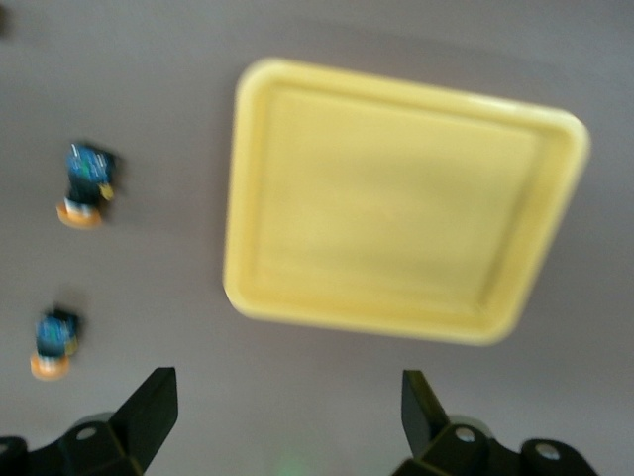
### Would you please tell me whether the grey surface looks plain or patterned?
Plain

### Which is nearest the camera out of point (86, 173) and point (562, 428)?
Point (86, 173).

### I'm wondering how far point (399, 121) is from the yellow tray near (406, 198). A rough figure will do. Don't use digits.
Eight centimetres.

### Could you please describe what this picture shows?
A slightly blurry view of a yellow tray on a plain grey surface, with two small dark, blue and orange objects to its left and black gripper fingers at the bottom edge.

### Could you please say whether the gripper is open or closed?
Open

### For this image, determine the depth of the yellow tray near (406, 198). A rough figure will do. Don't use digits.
Forty-one centimetres.

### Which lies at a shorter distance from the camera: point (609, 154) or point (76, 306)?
Point (609, 154).

